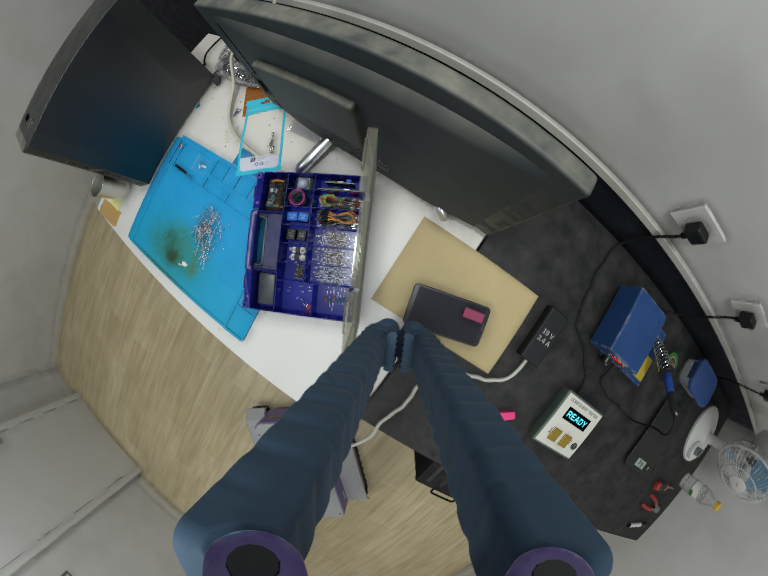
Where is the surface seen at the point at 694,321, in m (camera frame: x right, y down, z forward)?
(0.801, 0.086, 0.469)

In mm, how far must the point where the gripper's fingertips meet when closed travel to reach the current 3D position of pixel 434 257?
270

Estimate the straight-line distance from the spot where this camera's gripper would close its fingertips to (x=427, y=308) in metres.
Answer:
0.24

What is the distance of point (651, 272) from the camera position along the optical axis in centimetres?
50.5

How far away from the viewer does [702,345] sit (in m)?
0.50

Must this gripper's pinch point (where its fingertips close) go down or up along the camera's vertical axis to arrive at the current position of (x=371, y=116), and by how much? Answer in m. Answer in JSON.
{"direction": "up", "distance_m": 0.250}

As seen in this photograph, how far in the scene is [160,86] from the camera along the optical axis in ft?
1.34

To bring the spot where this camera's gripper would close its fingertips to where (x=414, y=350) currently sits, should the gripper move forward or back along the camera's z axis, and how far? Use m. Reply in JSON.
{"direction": "back", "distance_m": 0.040}

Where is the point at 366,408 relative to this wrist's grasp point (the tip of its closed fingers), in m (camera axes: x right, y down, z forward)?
(-0.049, 0.182, 0.262)

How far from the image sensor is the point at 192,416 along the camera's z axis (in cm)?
139.5

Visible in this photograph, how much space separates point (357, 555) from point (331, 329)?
1.88 m

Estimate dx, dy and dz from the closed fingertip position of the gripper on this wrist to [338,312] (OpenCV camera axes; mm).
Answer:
(-99, -12, 249)

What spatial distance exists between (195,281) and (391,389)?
0.47m

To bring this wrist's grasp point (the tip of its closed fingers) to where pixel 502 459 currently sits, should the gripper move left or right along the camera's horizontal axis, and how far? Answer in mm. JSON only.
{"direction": "right", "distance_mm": 22}

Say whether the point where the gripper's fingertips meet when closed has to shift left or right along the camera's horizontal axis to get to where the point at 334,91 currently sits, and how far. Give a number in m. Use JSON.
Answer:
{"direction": "left", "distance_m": 0.070}

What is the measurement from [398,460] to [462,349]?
43.60 inches

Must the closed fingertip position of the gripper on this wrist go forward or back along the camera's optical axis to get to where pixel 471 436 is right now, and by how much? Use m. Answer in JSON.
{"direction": "back", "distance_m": 0.202}

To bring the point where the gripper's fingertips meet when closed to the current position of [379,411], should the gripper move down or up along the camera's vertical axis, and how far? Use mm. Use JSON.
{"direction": "down", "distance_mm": 188}

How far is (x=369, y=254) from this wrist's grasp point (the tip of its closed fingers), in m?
0.28

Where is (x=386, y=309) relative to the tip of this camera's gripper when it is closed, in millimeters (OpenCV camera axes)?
(-10, -18, 249)
